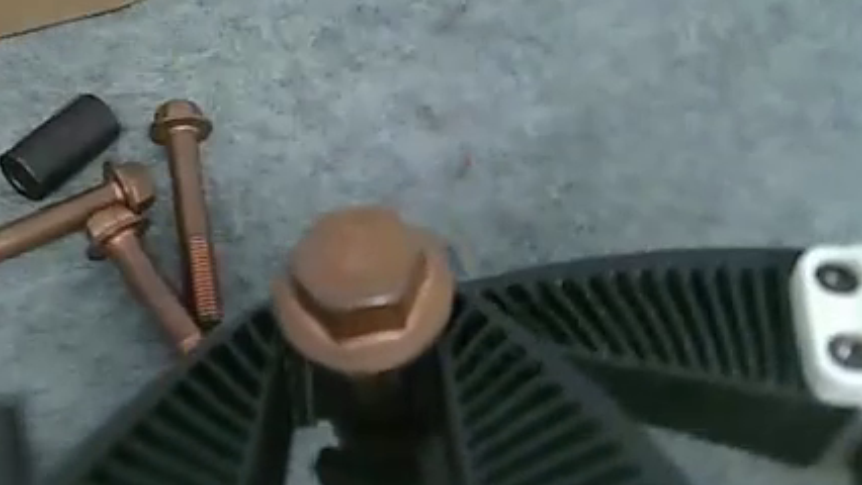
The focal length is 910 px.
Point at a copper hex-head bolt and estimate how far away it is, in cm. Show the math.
Location: (363, 298)
Edges: (294, 248), (433, 338)
Span in pixels = √((433 − 294)² + (338 − 248)²) = 166 px
Real span ≈ 2.0 cm
Depth = focal length × real span / span in pixels = 910 × 2.0 / 166 = 11.0 cm
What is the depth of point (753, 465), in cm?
32.1
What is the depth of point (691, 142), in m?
0.40
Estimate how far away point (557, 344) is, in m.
0.13
